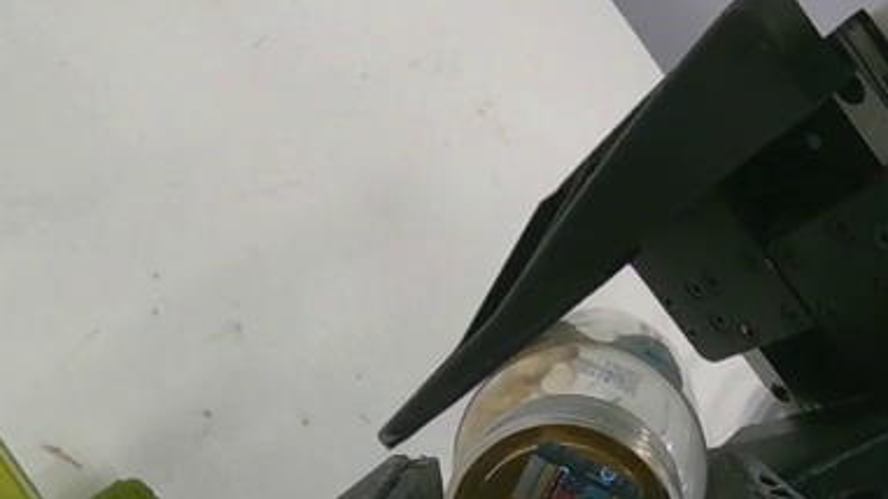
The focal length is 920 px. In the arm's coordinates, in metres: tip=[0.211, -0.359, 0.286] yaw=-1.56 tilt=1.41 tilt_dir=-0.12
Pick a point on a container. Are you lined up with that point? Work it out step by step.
Container: at (579, 458)
Going straight down, the gripper lands at: (577, 471)
Offset right in the picture ≈ -0.003 m
Offset up in the picture ≈ 0.000 m
Picture right, in the arm's axes = (cos(yaw), sin(yaw)) = (cos(-1.56), sin(-1.56)) = (0.011, -1.000)
Picture up, in the arm's axes = (-sin(yaw), cos(yaw)) = (1.000, 0.011)
Move = offset right * picture right + offset up * picture up = -0.003 * (0.011, -1.000) + 0.000 * (1.000, 0.011) = (0.000, 0.003) m
Target = tip + move = (0.211, -0.359) + (0.000, 0.003) = (0.211, -0.356) m
Distance to move = sqrt(0.000^2 + 0.003^2) = 0.003 m
Lined up (within 0.02 m)? 0.003 < 0.02, so yes
